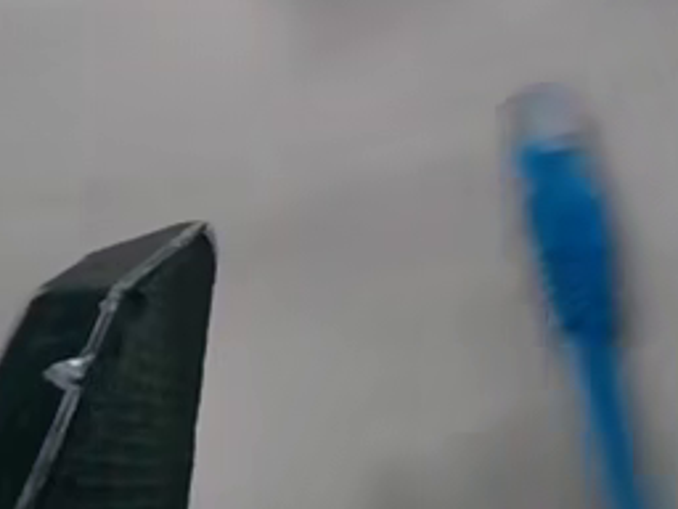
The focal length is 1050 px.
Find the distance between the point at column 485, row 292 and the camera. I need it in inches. ~5.3 inches.
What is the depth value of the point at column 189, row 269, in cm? ~9.5 centimetres.
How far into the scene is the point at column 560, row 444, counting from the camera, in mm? ~124 millimetres.
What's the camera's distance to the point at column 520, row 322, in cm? ~13.3 centimetres.
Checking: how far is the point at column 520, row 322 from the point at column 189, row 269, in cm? ~5.3 centimetres.
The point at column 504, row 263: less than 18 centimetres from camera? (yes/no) Yes.
